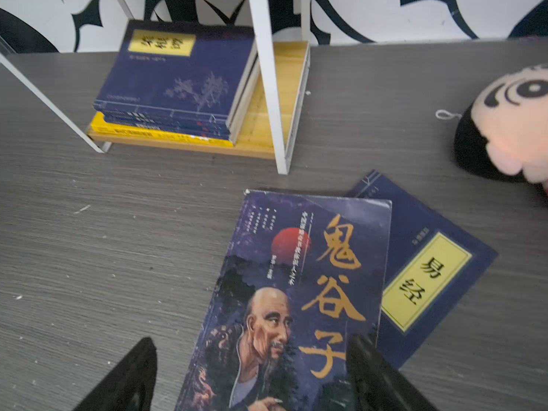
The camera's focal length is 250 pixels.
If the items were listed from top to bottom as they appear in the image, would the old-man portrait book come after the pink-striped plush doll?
Yes.

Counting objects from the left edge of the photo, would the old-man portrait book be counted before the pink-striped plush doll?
Yes.

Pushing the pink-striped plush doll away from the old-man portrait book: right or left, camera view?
Right.

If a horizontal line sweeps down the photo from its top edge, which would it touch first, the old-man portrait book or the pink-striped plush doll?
The pink-striped plush doll.

